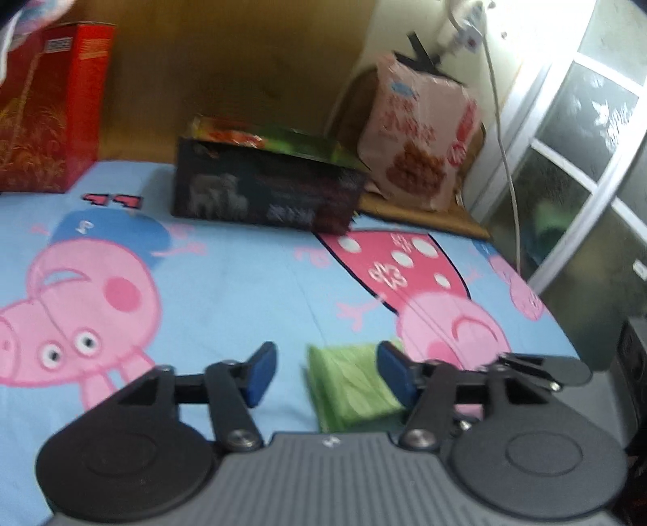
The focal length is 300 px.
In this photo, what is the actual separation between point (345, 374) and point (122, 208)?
0.269 metres

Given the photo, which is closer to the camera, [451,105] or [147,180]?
[147,180]

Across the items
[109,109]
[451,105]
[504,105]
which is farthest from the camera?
[504,105]

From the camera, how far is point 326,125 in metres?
0.461

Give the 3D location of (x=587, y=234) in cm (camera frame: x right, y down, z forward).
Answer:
(49.5, -8.5, 42.4)

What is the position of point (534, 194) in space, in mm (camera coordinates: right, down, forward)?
(466, -192, 561)

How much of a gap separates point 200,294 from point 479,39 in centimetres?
56.2

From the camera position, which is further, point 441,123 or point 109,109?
point 441,123

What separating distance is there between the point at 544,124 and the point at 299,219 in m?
0.633

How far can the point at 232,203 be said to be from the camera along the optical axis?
282 millimetres

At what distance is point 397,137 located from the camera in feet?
1.396

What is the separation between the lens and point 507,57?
44.9cm

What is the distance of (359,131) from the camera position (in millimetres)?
459

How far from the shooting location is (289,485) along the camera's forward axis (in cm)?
4.7

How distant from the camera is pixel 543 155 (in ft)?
1.715

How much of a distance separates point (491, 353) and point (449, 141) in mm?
350

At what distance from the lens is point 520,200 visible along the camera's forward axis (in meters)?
0.598
